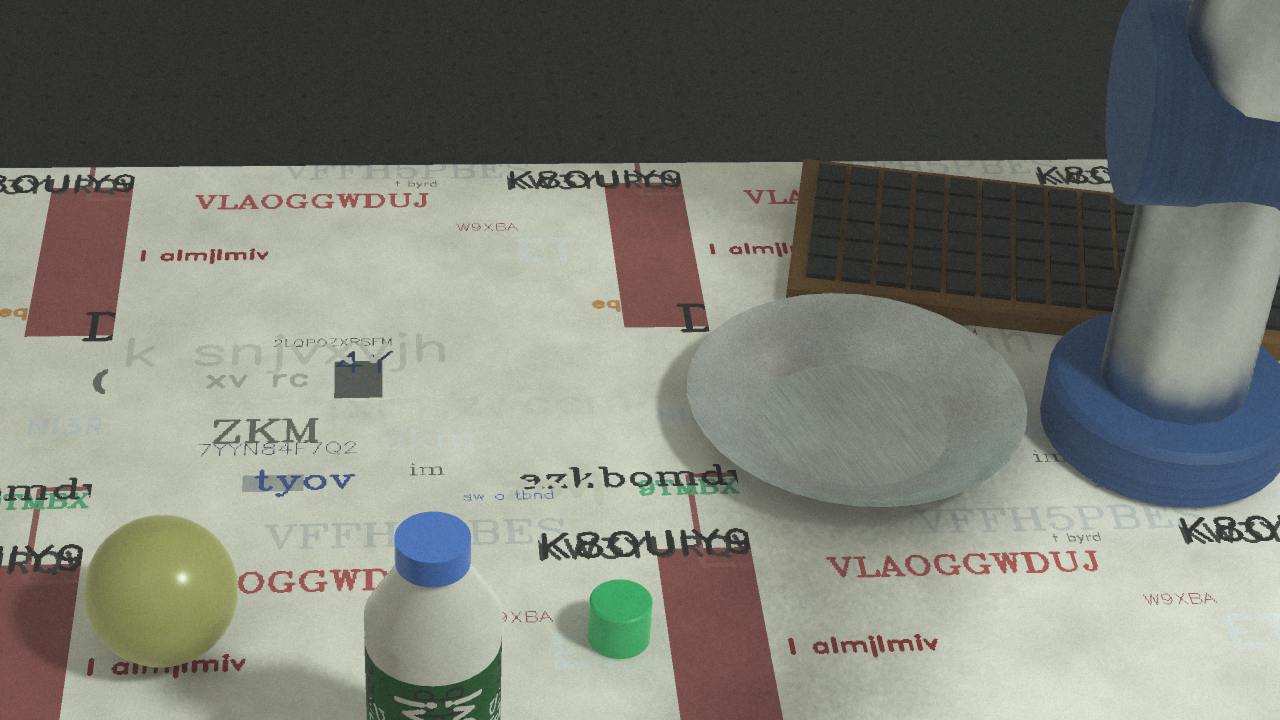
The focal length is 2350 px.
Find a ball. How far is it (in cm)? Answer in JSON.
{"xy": [160, 591], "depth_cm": 100.1}
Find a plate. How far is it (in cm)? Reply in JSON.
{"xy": [856, 400], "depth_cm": 121.2}
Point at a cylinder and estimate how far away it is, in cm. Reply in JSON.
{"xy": [620, 619], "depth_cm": 104.7}
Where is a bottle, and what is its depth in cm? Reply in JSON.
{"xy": [433, 629], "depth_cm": 92.1}
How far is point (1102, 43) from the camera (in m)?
3.344
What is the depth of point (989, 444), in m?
1.171
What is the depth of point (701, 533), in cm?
113.1
